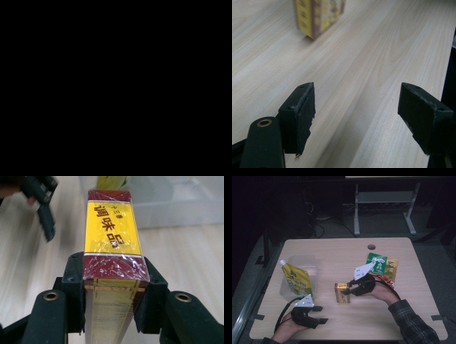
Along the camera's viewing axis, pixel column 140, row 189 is 34.1 centimetres out.
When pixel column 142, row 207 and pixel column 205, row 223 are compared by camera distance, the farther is pixel column 205, row 223.
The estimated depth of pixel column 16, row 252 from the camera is 23.7 centimetres.
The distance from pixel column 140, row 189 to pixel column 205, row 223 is 12.4 centimetres.
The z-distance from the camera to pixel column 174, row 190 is 35.3 centimetres.
